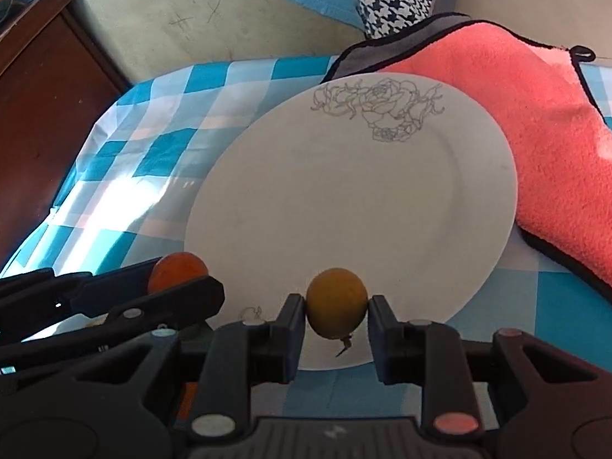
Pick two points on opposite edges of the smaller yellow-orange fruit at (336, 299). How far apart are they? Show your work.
Real span ≈ 2.4 cm
Edges: (320, 336), (350, 271)
Span in pixels = sqrt((350 - 320)^2 + (336 - 271)^2) = 72 px
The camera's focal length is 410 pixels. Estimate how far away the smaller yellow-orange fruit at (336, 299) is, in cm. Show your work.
Distance from the camera = focal length * real span / span in pixels = 410 * 2.4 / 72 = 13.7 cm
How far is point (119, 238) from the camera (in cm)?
30.7
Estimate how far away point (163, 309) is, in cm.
15.0
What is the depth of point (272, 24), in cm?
35.0
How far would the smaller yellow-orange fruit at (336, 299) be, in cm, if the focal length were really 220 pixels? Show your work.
Distance from the camera = focal length * real span / span in pixels = 220 * 2.4 / 72 = 7.3 cm
